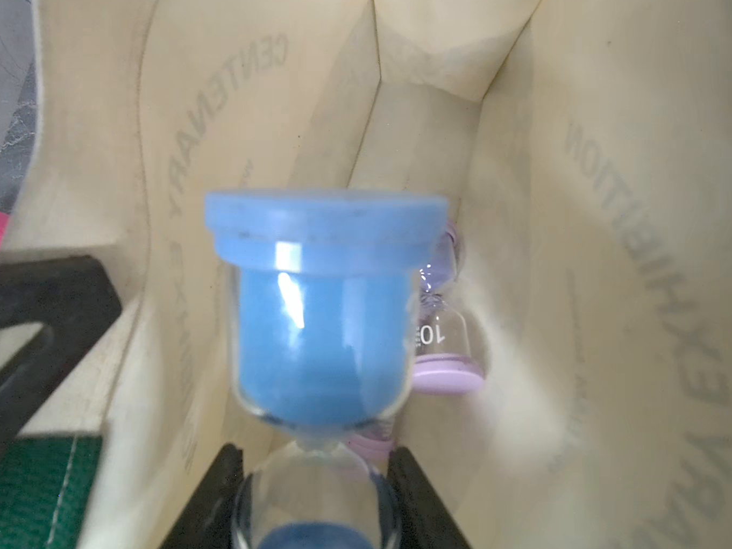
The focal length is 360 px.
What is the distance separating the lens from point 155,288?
0.097 meters

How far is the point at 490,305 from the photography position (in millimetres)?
217

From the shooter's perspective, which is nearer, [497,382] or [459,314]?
[497,382]

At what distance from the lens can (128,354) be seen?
9.3cm

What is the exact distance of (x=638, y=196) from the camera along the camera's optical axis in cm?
12.8

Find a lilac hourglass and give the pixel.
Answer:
[445, 347]

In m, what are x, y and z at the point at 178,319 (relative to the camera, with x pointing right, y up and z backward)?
(-0.062, -0.014, -0.113)

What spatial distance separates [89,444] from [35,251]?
51 millimetres

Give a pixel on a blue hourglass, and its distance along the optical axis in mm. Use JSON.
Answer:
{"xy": [317, 313], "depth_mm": 66}

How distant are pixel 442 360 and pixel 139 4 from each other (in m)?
0.187

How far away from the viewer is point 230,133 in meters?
0.126

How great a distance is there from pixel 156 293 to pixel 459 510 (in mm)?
181

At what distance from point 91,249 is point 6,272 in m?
0.016

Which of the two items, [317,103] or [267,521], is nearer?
[267,521]

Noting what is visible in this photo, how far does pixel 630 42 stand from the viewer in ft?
0.404

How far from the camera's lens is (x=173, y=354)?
11.3cm

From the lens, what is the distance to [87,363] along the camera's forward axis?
85 mm

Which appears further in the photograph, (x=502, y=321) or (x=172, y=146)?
(x=502, y=321)

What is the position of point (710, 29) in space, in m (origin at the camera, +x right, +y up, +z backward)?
(0.086, 0.058, -0.100)
